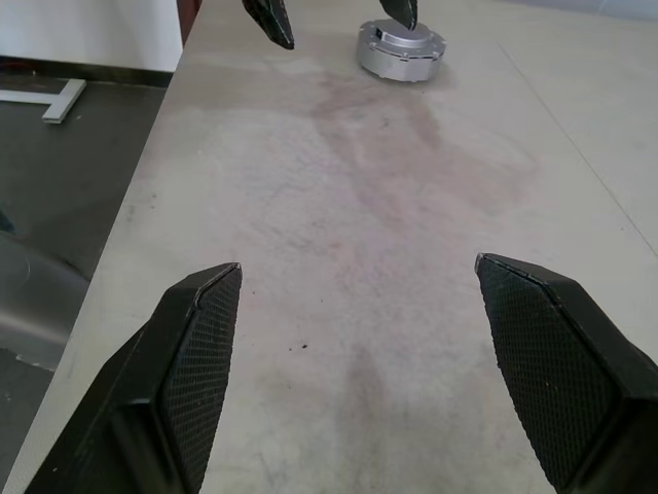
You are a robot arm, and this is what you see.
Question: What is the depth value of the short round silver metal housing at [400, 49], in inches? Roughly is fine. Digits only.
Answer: 16

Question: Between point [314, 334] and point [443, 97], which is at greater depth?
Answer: point [443, 97]

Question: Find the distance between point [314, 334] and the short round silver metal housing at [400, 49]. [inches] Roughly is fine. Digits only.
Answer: 12

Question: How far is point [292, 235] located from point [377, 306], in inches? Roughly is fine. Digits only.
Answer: 3

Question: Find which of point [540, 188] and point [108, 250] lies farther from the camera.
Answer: point [540, 188]

